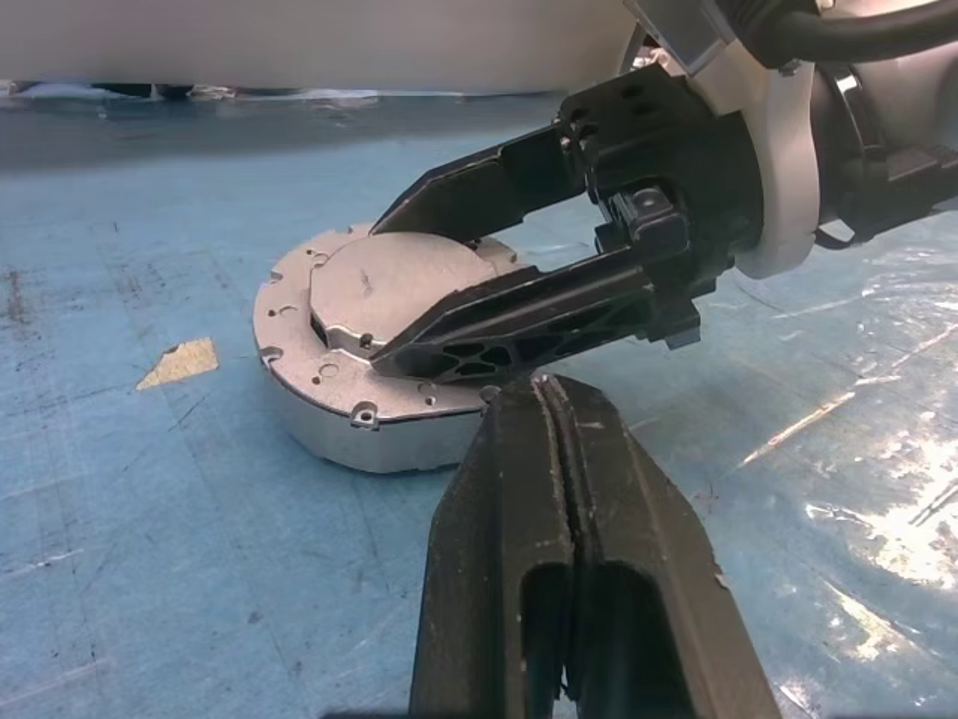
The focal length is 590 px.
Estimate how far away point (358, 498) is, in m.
0.169
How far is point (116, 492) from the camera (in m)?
0.163
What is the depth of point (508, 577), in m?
0.058
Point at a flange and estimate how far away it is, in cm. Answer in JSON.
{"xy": [348, 291], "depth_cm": 17.3}
